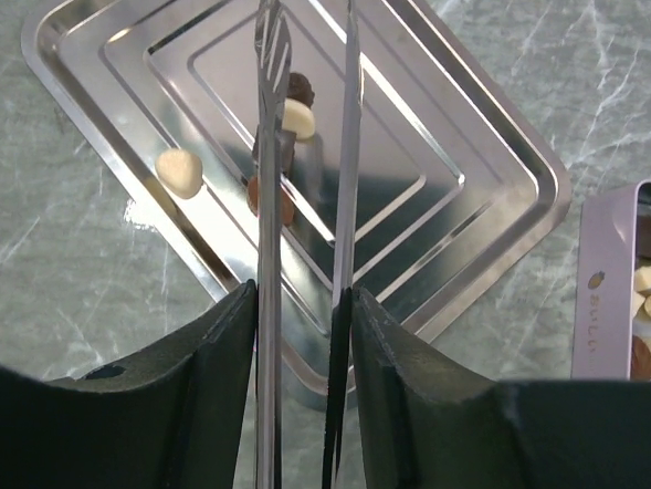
Prompt: Based on this photo, what's the distance between pixel (543, 260) and pixel (570, 361) in cm?
Response: 7.6

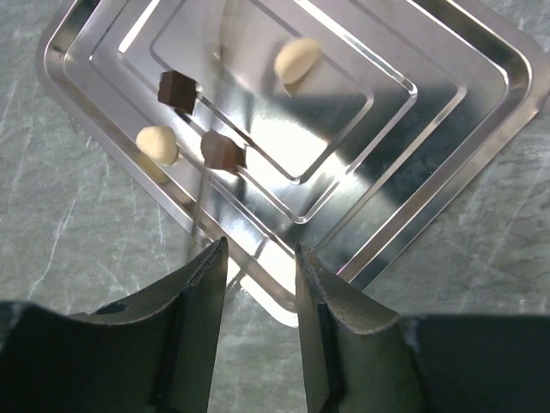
Prompt: Based on this photo, what's the distance between pixel (159, 109) and pixel (71, 96) in cm?
Response: 8.5

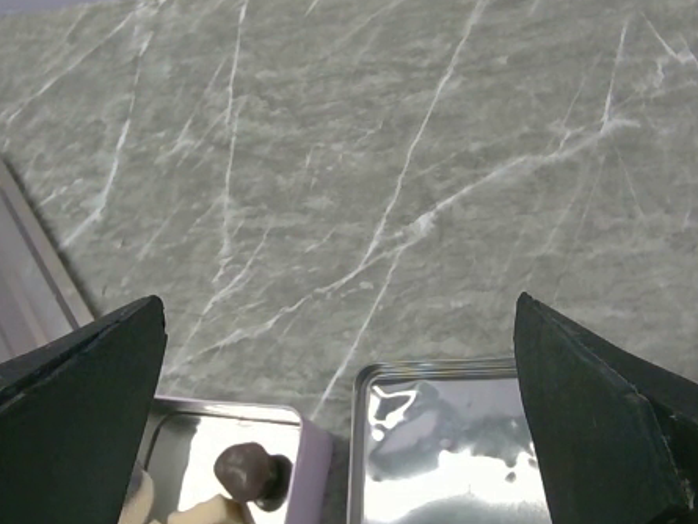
Prompt: Based on this photo, what's the distance between pixel (527, 491) and pixel (2, 11) in cm?
Response: 72.5

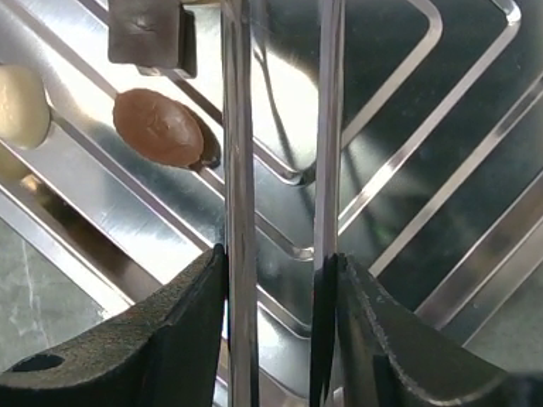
Prompt: Based on this photo, what's the distance between pixel (487, 92) and pixel (509, 243) in cm?
Response: 6.0

